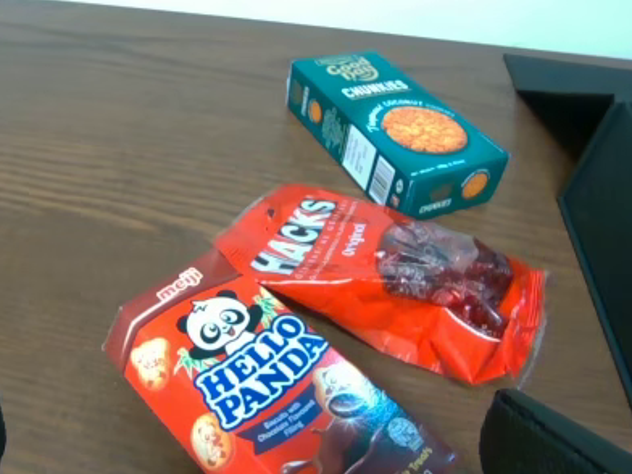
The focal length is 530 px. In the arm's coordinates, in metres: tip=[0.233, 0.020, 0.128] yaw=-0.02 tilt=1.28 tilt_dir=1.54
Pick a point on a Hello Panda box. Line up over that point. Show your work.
Hello Panda box: at (305, 444)
Where the gripper would land: below the image
Offset right in the image ≈ 0.029 m
Offset up in the image ≈ 0.041 m
Image right, in the arm's axes = (cos(yaw), sin(yaw)) = (cos(-0.02), sin(-0.02)) = (1.000, -0.020)
Image up, in the arm's axes = (-sin(yaw), cos(yaw)) = (0.020, 1.000)
Move = offset right · image right + offset up · image up = 0.029 · (1.000, -0.020) + 0.041 · (0.020, 1.000) = (0.030, 0.040) m
Target = tip + move = (0.233, 0.020) + (0.030, 0.040) = (0.263, 0.060) m
Distance to move = √(0.030² + 0.040²) = 0.050 m
Already lined up (within 0.02 m)? 0.050 ≥ 0.02, so no
